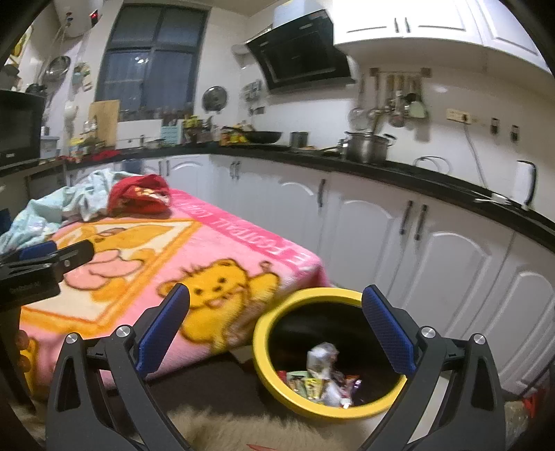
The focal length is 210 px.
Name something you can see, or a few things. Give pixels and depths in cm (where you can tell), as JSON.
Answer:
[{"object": "pale blue cloth", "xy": [55, 208]}, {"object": "yellow-rimmed bin", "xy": [263, 333], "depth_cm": 29.2}]

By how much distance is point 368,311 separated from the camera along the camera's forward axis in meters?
0.10

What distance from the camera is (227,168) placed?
1.53 meters

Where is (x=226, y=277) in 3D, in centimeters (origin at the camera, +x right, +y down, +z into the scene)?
(-8.2, 8.3, 34.2)

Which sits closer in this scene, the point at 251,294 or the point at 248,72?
the point at 251,294

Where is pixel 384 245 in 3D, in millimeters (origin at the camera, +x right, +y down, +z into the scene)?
(417, 68, 738)

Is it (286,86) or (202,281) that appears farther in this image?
(286,86)

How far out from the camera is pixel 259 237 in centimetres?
50.5

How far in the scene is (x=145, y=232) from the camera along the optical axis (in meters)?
0.46

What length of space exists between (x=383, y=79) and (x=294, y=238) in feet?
3.86

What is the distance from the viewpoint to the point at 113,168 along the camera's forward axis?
1183 millimetres

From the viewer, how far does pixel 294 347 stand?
43.0 centimetres

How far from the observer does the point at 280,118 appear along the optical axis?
5.789 ft

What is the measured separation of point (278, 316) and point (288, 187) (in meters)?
0.82

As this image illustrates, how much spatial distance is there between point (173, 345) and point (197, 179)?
167.4 cm

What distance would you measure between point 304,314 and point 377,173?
0.57m

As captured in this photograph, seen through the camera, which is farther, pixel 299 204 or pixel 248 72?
pixel 248 72

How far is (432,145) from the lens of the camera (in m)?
0.89
